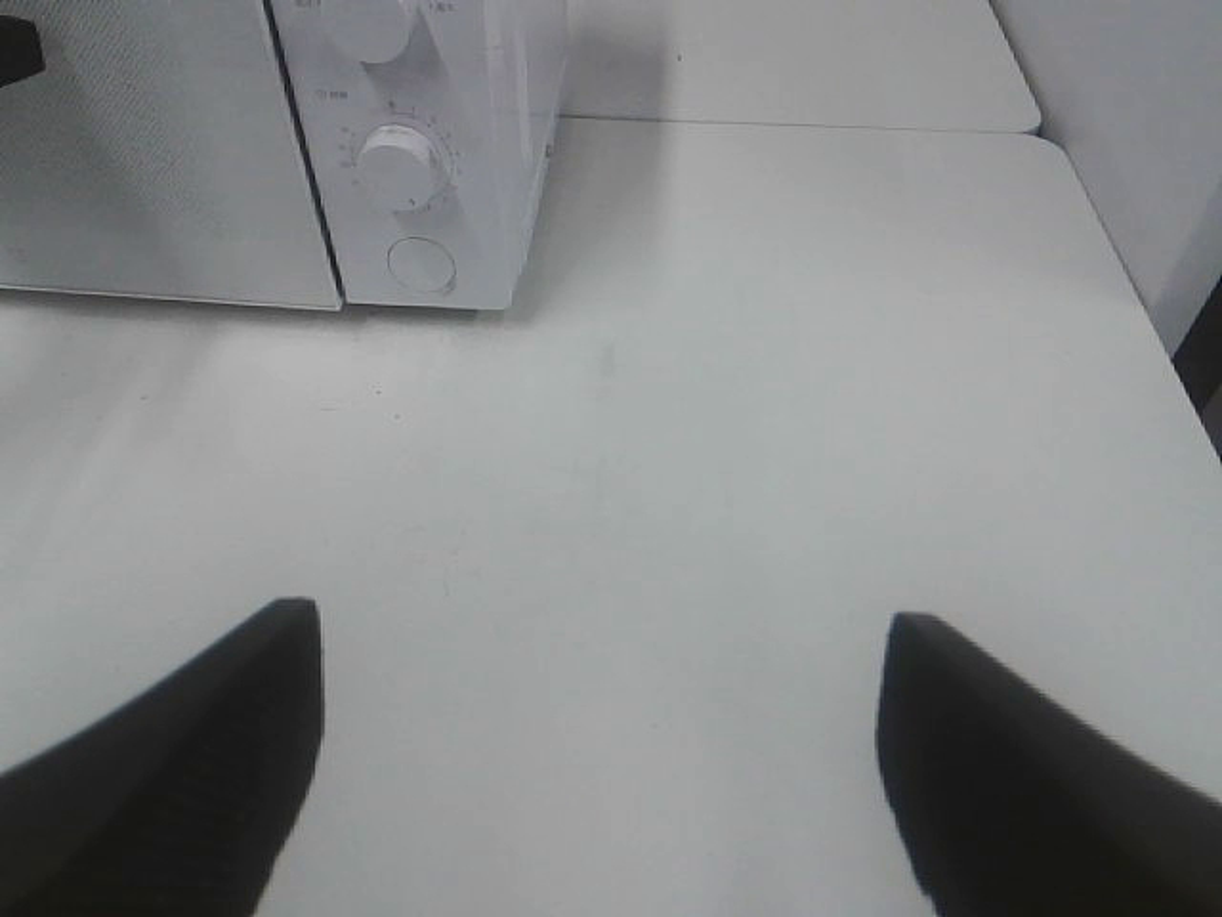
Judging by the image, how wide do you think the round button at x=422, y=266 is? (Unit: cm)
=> 3 centimeters
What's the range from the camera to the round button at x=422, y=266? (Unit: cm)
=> 50 centimeters
